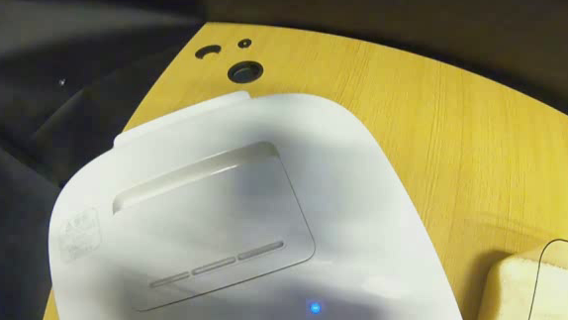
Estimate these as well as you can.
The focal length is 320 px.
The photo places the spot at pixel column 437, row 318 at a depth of 139 mm.
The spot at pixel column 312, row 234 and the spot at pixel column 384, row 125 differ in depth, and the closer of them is the spot at pixel column 312, row 234.
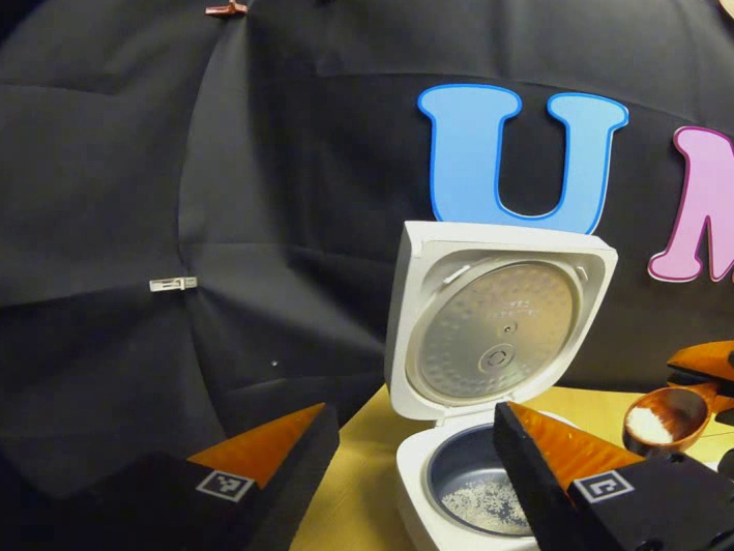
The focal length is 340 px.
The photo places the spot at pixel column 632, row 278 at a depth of 455 mm.
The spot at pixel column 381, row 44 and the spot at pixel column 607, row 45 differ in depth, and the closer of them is the spot at pixel column 607, row 45.
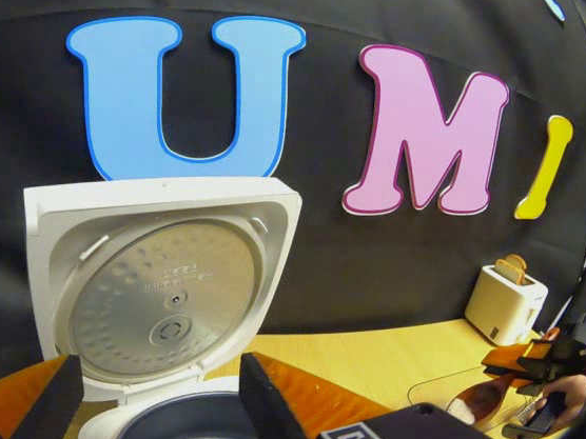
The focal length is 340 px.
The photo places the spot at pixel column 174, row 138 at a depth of 460 mm.
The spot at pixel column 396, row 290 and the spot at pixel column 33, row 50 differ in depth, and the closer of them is the spot at pixel column 33, row 50.
